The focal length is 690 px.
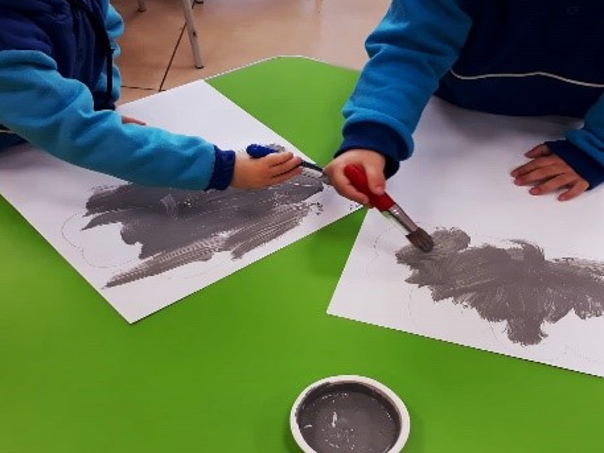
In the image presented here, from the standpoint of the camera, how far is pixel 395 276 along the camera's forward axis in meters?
0.62

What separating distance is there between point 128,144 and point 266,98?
8.8 inches

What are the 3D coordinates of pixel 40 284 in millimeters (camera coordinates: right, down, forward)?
(-228, 51, 604)

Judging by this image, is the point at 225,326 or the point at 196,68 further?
the point at 196,68

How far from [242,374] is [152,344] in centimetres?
8

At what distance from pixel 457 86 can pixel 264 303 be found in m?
0.39

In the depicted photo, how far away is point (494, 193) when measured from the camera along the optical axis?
711 millimetres

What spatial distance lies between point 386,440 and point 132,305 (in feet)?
0.79

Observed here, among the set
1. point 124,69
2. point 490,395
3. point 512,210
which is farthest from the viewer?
point 124,69

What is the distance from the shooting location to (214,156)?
0.67 meters

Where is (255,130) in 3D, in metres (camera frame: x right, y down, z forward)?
(-0.05, -0.11, 0.78)

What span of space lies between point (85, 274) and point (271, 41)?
1455 mm

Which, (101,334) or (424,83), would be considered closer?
(101,334)

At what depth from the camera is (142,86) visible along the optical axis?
1775mm

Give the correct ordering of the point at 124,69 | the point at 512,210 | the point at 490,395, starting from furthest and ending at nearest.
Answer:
the point at 124,69
the point at 512,210
the point at 490,395

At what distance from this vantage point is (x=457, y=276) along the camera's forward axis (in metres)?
0.62

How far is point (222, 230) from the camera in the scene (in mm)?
661

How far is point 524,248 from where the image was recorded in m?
0.65

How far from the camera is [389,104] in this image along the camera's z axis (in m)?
0.72

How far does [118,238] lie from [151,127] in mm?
142

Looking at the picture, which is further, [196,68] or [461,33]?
[196,68]

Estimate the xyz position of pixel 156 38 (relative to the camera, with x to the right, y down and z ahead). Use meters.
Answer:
(-0.41, -0.53, 1.94)

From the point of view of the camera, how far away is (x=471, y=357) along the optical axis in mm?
556
